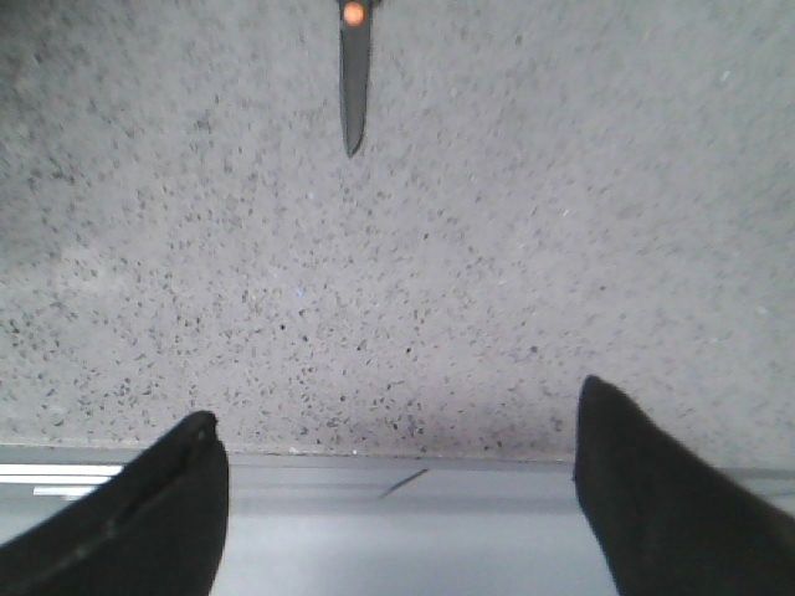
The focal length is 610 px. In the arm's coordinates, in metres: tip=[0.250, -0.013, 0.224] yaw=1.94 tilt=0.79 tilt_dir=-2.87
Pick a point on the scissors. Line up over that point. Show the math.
Scissors: at (352, 77)
Where the gripper would land: (376, 504)
Offset right in the picture ≈ -0.013 m
Offset up in the picture ≈ 0.195 m
Picture right, in the arm's axes = (cos(yaw), sin(yaw)) = (cos(1.94), sin(1.94)) = (-0.361, 0.933)
Picture up, in the arm's axes = (-sin(yaw), cos(yaw)) = (-0.933, -0.361)
Move = offset right × picture right + offset up × picture up = -0.013 × (-0.361, 0.933) + 0.195 × (-0.933, -0.361) = (-0.177, -0.083) m
Target = tip + move = (0.250, -0.013) + (-0.177, -0.083) = (0.073, -0.096) m
Distance to move = √((-0.177)² + (-0.083)²) = 0.195 m
Lined up to begin with (within 0.02 m)? 0.195 ≥ 0.02, so no
